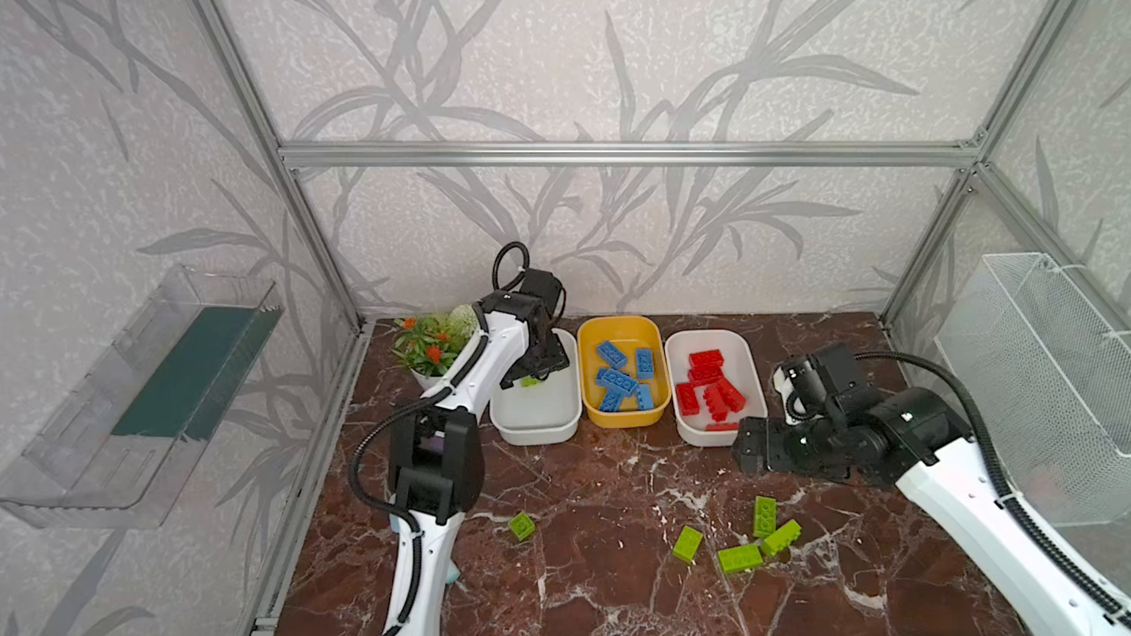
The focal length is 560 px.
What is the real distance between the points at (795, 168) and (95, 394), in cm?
107.2
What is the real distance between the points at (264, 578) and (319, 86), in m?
0.79
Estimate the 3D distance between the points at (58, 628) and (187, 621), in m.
0.20
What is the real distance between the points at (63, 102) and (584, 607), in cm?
88.3
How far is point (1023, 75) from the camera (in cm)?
85.1
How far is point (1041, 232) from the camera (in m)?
0.84
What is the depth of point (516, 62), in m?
0.87
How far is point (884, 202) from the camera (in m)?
1.06
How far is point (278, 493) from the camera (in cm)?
100.1
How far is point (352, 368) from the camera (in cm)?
117.2
